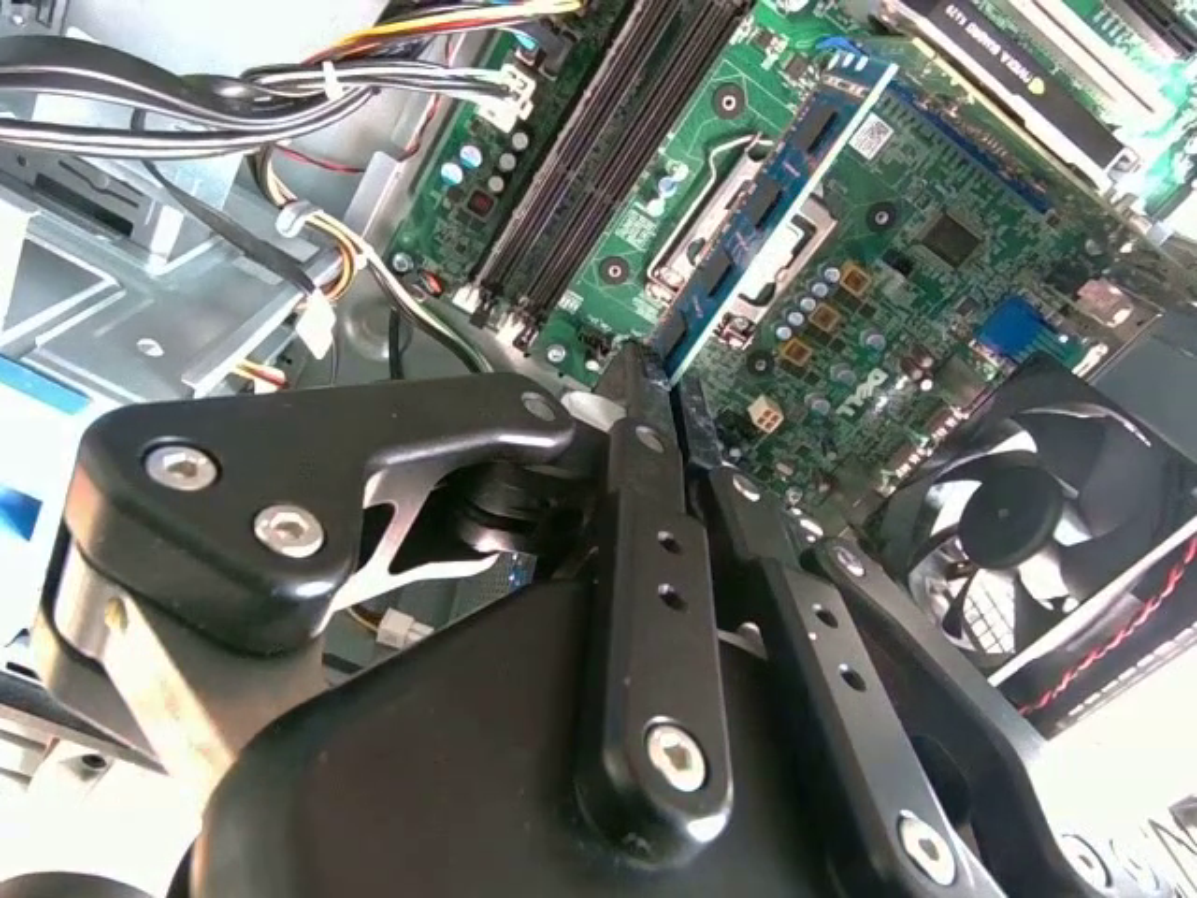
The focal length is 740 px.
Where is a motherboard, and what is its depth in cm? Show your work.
Pixel: (850, 206)
Opposite edges: (395, 263), (1171, 263)
Span in pixels = 1171 − 395 = 776 px
Actual span ≈ 26.9 cm
Distance = focal length × actual span ÷ span in pixels = 740 × 26.9 ÷ 776 = 25.7 cm
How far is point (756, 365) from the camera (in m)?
0.317
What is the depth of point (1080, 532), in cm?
21.7
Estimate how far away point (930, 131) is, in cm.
27.0
